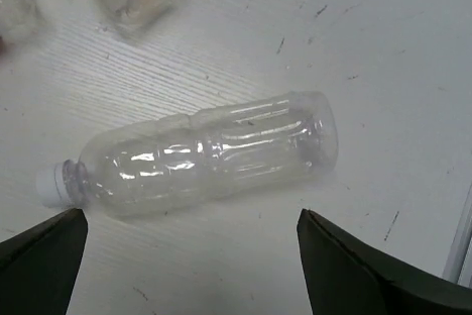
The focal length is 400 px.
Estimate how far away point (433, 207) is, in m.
0.325
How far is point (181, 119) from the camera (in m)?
0.318
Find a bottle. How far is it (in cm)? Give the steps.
Pixel: (172, 163)
Edge pixels: (39, 191), (334, 127)
Size in pixels = √((334 − 39)² + (191 − 127)²) = 302 px
Real size ≈ 23.2 cm
Depth = focal length × real size ÷ size in pixels = 400 × 23.2 ÷ 302 = 30.7 cm
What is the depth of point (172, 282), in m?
0.317
